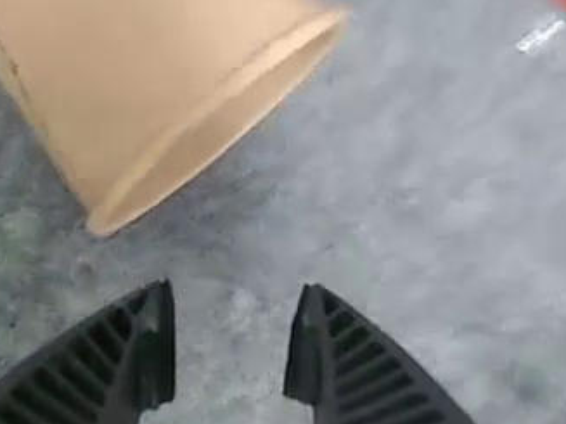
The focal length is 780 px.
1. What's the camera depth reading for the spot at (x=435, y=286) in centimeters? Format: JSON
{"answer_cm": 24.0}
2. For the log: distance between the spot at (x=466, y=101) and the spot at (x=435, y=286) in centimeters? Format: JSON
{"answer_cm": 6.5}
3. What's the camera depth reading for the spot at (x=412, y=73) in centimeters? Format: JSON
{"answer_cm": 25.6}
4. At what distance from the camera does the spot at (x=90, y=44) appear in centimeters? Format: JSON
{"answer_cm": 14.9}
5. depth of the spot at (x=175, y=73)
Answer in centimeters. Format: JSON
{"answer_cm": 14.5}
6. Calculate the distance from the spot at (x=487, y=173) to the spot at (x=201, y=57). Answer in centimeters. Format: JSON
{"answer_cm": 14.0}
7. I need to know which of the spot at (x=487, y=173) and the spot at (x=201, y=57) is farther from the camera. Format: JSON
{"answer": "spot at (x=487, y=173)"}
